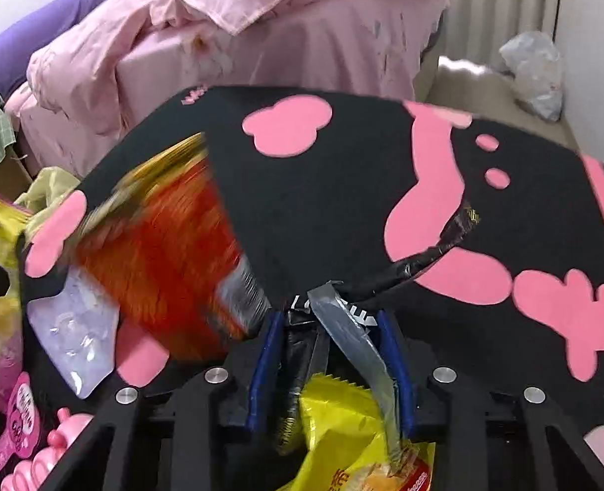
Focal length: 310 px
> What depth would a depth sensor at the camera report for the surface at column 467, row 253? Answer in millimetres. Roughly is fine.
151 mm
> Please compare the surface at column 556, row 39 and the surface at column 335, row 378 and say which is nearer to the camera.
the surface at column 335, row 378
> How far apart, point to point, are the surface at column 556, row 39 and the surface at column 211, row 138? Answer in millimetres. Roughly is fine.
2023 mm
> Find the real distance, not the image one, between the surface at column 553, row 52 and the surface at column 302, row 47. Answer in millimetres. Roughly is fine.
1485 mm
